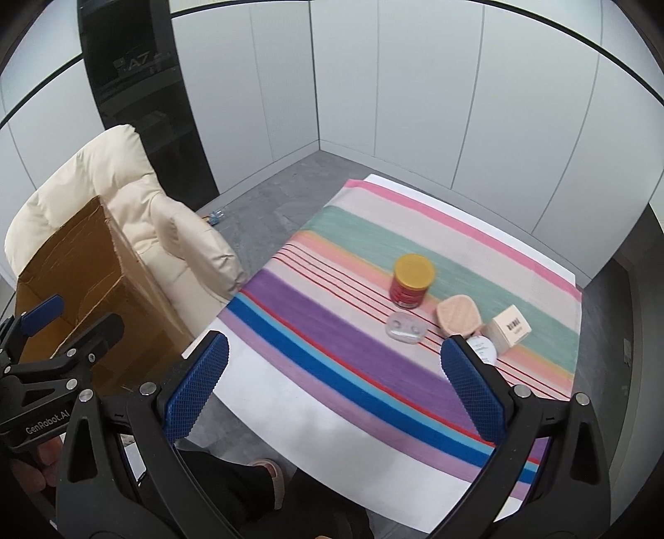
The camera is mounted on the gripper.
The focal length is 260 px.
Input: Can you measure the point at (215, 120) to the point at (205, 392), in inches?
Output: 47.6 inches
Input: Camera distance of the point at (518, 269), in inches?
Output: 15.3 inches
Input: The point at (215, 120) vs the point at (379, 110), which is nearer the lens?
Output: the point at (215, 120)
Input: Please determine whether the point at (314, 148) is closer to the camera than the point at (291, 311). Answer yes or no.
Output: no
Input: What distance separates the point at (379, 110) from the point at (291, 311), in inches?
Output: 45.7 inches
